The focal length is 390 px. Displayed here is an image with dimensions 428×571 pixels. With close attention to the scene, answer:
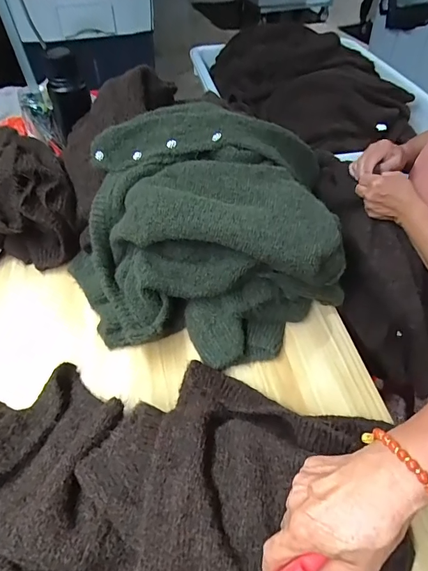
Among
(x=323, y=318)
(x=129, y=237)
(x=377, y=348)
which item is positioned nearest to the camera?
(x=129, y=237)

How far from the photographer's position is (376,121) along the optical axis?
3.734ft

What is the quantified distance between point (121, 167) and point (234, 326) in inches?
12.30

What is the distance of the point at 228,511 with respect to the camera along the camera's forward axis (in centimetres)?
40.7

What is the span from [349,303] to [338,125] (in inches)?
24.19

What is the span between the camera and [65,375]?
54.4cm

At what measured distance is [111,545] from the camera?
1.325 feet

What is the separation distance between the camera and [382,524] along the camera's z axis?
275 millimetres

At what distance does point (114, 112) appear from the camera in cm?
64.2

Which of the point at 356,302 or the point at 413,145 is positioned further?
the point at 413,145

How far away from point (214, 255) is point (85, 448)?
299mm

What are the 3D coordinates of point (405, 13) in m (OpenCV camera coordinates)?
(0.240, -0.342, 0.484)

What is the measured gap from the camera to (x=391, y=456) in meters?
0.293

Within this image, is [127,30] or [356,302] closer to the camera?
[356,302]

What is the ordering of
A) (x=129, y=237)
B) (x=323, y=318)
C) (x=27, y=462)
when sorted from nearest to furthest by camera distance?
(x=27, y=462) → (x=129, y=237) → (x=323, y=318)

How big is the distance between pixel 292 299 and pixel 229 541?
1.085 ft

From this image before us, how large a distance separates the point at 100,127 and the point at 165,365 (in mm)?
413

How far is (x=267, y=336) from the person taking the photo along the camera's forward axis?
59.4cm

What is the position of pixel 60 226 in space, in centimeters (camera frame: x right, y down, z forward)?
(-26.0, -10.0, 65.3)

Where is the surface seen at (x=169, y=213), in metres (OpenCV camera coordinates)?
(-0.059, -0.096, 0.515)

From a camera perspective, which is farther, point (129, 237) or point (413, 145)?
point (413, 145)

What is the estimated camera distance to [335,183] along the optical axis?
766 mm

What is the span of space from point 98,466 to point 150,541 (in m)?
0.095
